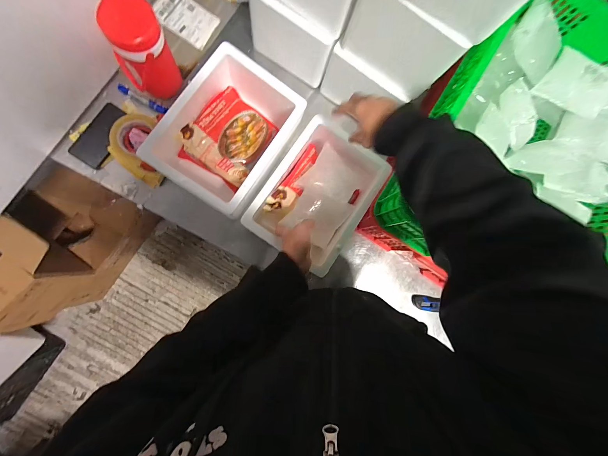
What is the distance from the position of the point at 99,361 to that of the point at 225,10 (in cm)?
163.5

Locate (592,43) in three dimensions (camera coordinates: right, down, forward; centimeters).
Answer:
(60.9, -38.8, 54.6)

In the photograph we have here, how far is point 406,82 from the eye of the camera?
0.574 meters

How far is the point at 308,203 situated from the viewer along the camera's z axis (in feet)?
1.905

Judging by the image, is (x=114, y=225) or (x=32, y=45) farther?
(x=114, y=225)

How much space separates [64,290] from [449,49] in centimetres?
142.6

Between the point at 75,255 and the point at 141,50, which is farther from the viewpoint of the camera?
the point at 75,255

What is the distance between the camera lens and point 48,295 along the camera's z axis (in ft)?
3.064

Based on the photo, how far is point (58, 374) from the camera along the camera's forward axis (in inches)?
50.06

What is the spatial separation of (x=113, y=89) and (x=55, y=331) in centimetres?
131.4

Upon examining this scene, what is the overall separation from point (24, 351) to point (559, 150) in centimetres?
184.3

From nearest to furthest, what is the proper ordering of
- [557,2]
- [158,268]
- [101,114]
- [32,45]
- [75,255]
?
1. [32,45]
2. [557,2]
3. [101,114]
4. [75,255]
5. [158,268]

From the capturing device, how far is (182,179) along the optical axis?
1.704 feet

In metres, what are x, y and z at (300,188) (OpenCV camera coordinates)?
(-0.009, -0.093, 0.600)

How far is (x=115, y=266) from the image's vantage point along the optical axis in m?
1.269

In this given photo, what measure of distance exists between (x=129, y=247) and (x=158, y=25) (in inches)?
43.38

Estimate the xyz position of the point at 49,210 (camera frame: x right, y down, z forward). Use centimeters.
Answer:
(-116.7, -8.1, 118.7)

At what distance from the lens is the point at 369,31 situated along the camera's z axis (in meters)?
0.519

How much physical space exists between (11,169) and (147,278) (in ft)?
3.130

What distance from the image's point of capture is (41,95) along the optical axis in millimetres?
540

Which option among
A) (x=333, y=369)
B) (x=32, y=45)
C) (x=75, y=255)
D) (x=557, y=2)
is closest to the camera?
(x=333, y=369)

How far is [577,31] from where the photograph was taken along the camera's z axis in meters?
0.540

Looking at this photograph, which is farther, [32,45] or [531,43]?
[531,43]
